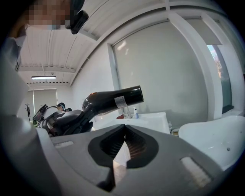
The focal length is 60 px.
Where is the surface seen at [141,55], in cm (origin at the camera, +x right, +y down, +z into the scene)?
(33.9, -76.8, 92.5)

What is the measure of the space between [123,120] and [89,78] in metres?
1.658

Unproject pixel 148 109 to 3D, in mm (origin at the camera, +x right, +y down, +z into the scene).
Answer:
(425, 210, 928)

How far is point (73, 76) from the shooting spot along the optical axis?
240.7 cm

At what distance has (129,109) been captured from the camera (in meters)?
1.116

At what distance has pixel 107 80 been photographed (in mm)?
1203

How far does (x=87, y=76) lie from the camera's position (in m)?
1.753

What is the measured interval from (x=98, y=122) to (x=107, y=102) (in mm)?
942

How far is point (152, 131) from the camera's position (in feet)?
0.241

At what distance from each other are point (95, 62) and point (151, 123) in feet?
6.470

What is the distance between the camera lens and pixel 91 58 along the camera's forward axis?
1.592m

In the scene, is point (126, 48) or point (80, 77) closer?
point (126, 48)

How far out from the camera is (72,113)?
0.117 meters

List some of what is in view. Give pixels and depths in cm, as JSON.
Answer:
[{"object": "dryer", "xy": [113, 100], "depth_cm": 15.9}]

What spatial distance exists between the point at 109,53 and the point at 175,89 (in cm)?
153.4

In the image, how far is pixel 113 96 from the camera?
161 mm

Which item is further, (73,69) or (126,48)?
(73,69)

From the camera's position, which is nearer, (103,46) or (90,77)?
(103,46)
